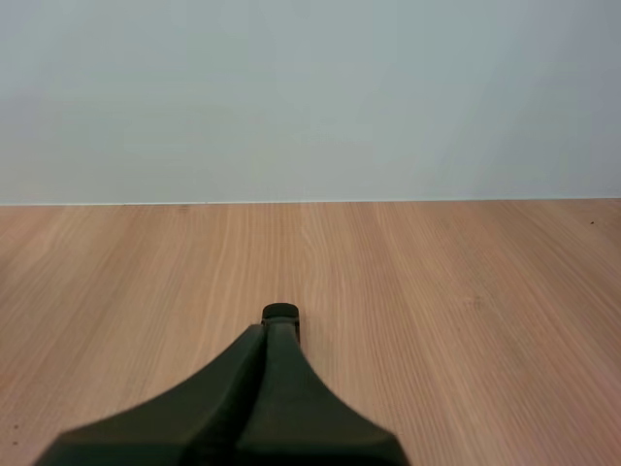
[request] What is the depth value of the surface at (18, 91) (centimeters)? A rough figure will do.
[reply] Around 35 centimeters.
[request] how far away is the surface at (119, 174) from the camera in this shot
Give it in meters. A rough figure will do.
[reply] 0.41 meters.
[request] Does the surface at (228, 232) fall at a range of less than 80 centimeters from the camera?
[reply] Yep.
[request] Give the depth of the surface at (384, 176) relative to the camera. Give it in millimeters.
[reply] It's roughly 426 millimeters from the lens.
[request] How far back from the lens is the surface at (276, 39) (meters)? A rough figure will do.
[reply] 0.34 meters, roughly.
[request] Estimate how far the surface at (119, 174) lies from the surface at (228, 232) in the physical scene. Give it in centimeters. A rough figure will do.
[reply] 14 centimeters or so.
